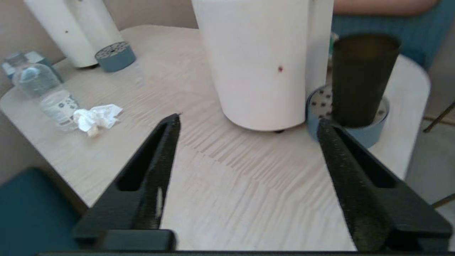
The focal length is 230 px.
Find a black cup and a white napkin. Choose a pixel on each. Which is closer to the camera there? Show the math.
Black cup: pixel (365, 52), depth ≈ 32.4 cm
White napkin: pixel (94, 118), depth ≈ 55.0 cm
Comparison: 32.4 < 55.0
Closer: black cup
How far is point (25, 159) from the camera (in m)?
0.935
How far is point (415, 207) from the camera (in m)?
0.075
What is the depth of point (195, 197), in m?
0.373
